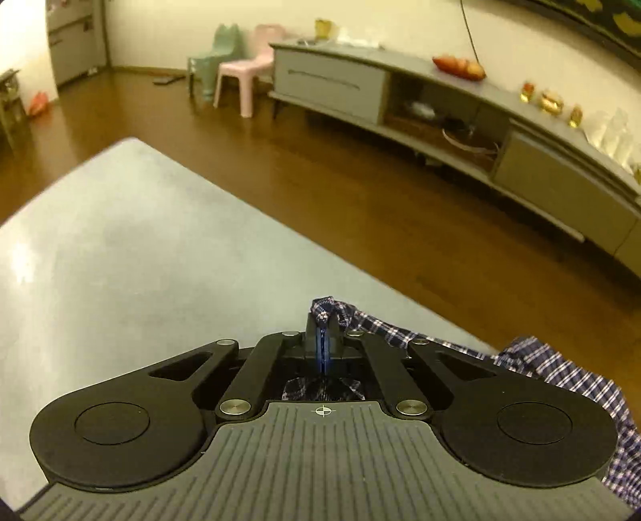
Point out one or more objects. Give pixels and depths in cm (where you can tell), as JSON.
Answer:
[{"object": "wooden floor", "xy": [321, 180], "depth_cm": 114.0}, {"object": "long grey cabinet", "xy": [441, 108], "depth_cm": 109.4}, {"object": "shirt", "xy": [329, 307]}]

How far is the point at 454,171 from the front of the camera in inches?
47.28

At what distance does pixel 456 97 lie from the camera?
40.17 inches

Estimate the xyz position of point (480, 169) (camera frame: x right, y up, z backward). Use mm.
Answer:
(548, 321, -931)

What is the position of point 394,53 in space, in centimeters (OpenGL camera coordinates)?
(30.9, 94.0, -110.6)

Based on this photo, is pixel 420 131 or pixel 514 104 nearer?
pixel 514 104

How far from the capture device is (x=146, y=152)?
1.166 feet

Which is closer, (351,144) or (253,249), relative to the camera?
(253,249)

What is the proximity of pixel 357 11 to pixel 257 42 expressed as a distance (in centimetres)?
69.4

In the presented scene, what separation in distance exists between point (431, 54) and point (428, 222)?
789mm

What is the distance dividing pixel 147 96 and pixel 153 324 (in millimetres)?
2595

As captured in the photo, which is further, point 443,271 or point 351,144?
point 351,144

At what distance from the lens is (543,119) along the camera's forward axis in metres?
0.757

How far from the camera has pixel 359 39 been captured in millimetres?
1189

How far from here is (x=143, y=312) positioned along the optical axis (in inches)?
7.68

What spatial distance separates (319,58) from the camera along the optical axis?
1.064 meters

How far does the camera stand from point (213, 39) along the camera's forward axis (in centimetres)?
169.5

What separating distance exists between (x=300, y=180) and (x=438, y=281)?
638 mm
